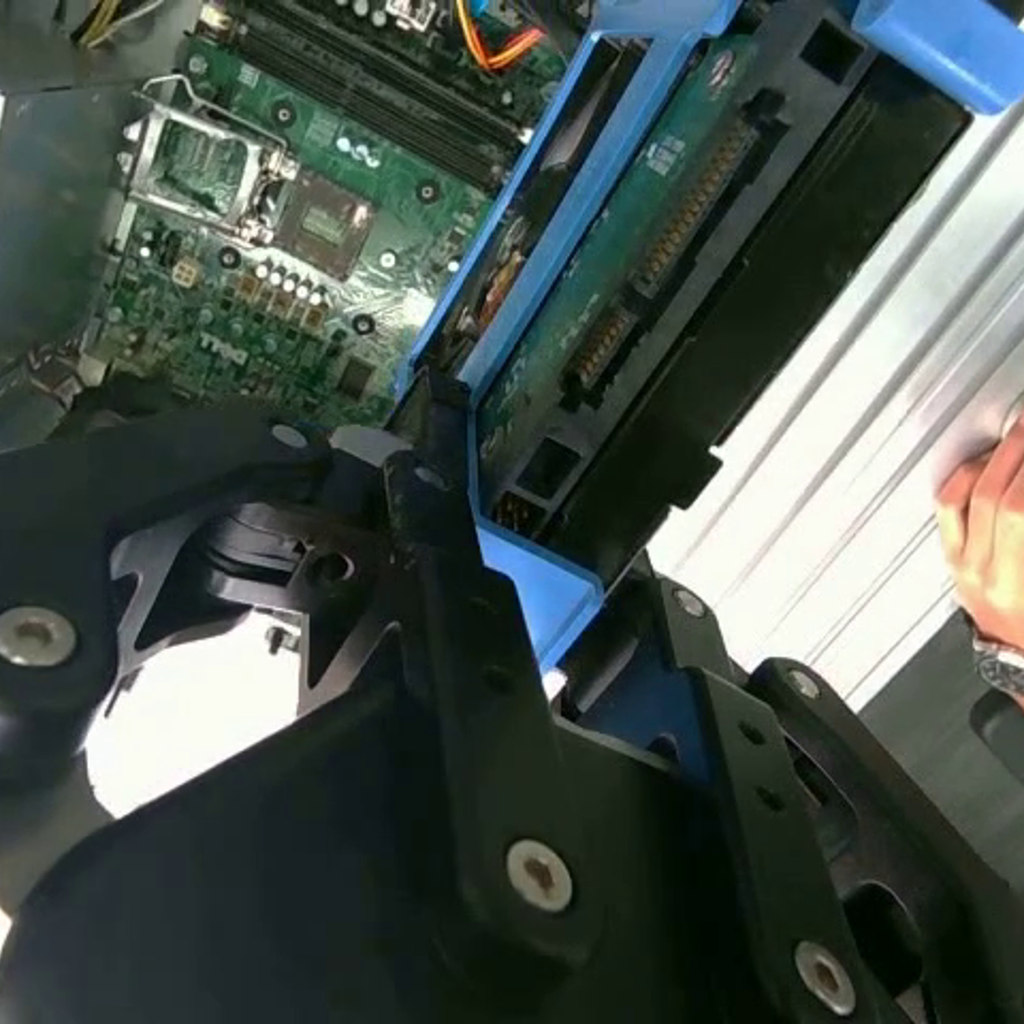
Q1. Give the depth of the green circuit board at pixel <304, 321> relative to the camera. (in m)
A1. approx. 0.440 m

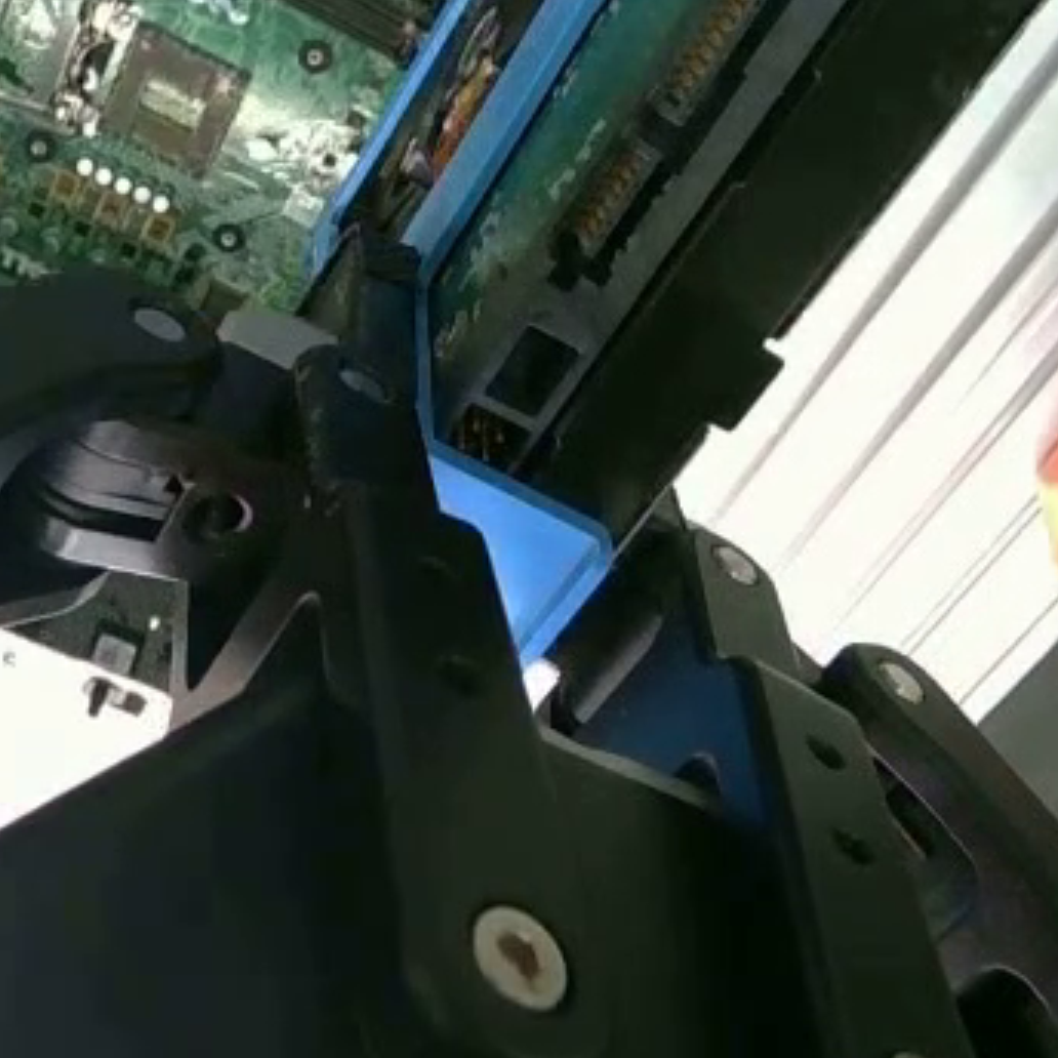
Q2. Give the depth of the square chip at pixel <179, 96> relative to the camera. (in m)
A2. approx. 0.427 m

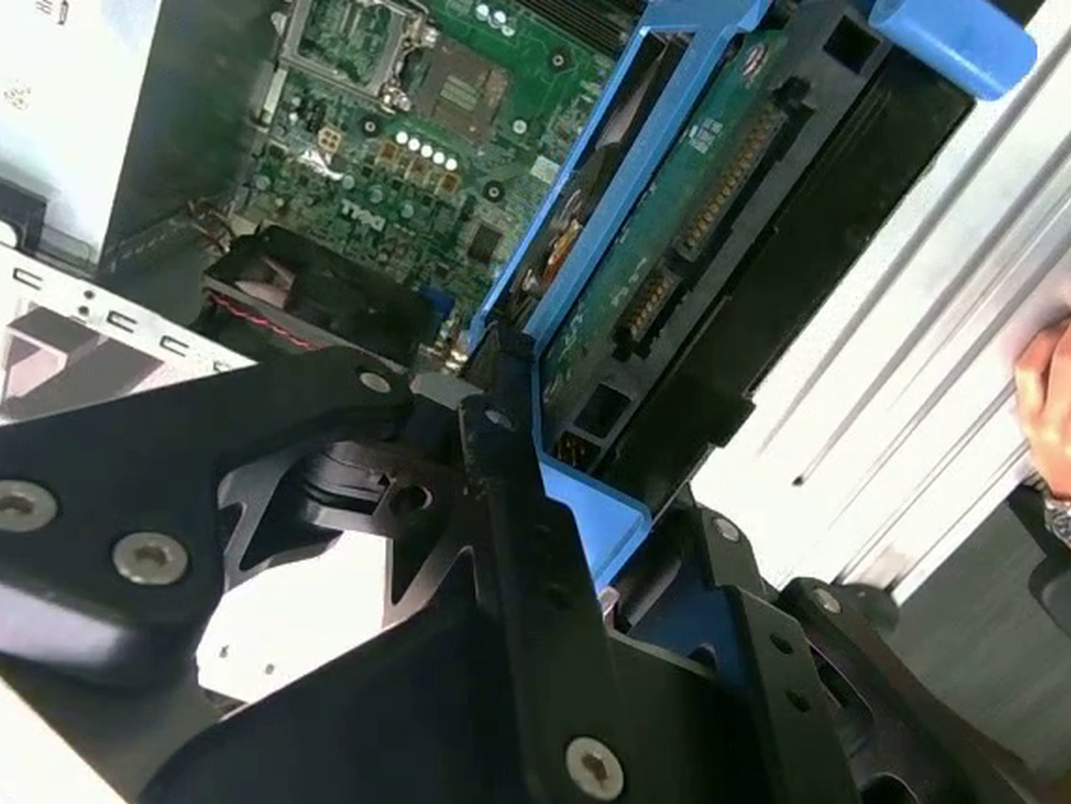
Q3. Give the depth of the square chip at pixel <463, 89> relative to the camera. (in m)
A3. approx. 0.389 m

